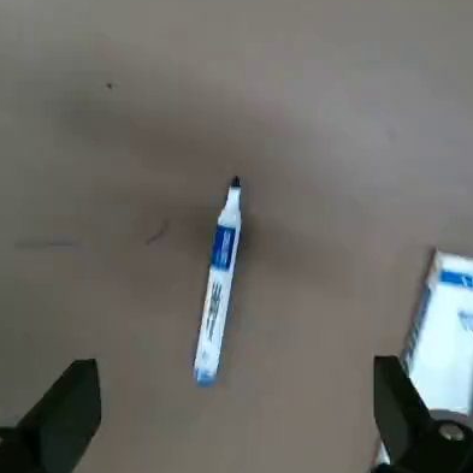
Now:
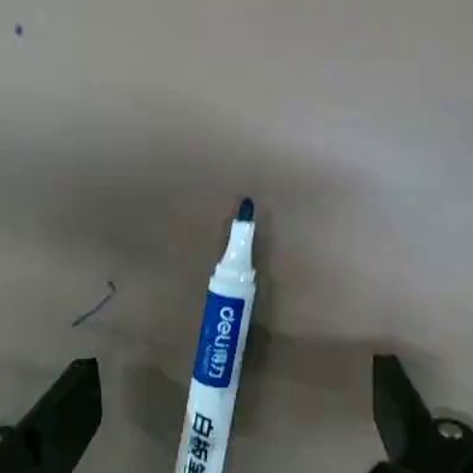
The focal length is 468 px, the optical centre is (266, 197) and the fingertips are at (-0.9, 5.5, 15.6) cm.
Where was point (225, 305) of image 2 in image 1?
[226, 231]
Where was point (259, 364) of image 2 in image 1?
[247, 246]
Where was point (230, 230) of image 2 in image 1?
[228, 192]
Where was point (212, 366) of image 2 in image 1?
[220, 260]
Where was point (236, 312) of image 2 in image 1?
[231, 235]
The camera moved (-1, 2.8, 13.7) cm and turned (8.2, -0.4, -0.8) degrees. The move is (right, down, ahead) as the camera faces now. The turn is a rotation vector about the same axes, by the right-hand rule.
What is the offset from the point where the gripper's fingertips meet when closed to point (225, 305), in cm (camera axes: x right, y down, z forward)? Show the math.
Same point in image 1: (226, 231)
Lens distortion: small
With the camera's turn undone = (226, 231) rotated by (-8.2, 0.4, 0.8) degrees = (228, 299)
Shift in y = 299 - 305 = -6 px, too small to triangulate
Estimated depth ≈ 14.2 cm
Right of the camera = (x - centre x) * depth / focal length = (225 - 266) * 14.2 / 468 = -1.2 cm
Down from the camera = (y - centre y) * depth / focal length = (305 - 197) * 14.2 / 468 = 3.3 cm
From the fingertips = (right, down, depth) - fingertips = (-1.2, 3.3, 14.2) - (-0.9, 5.5, 15.6) = (-0.3, -2.2, -1.4) cm
Between the fingers? no
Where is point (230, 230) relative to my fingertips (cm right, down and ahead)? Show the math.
Same point in image 1: (228, 192)
Lens distortion: small
With the camera's turn undone = (228, 192) rotated by (-8.2, 0.4, 0.8) degrees = (231, 259)
Shift in y = 259 - 230 = 29 px
Pixels from centre = 259 - 197 = 62 px
Depth = (focal length * move down - pixels from centre * move ahead) / shift = (468 * 2.8 - 62 * 13.7) / 29 = (1310.4 - 849.4) / 29 = 461 / 29 = 15.9 cm
Right of the camera = (x - centre x) * depth / focal length = (230 - 266) * 15.9 / 468 = -1.2 cm
Down from the camera = (y - centre y) * depth / focal length = (230 - 197) * 15.9 / 468 = 1.1 cm
From the fingertips = (right, down, depth) - fingertips = (-1.2, 1.1, 15.9) - (-0.9, 5.5, 15.6) = (-0.3, -4.4, 0.3) cm
Between the fingers? no
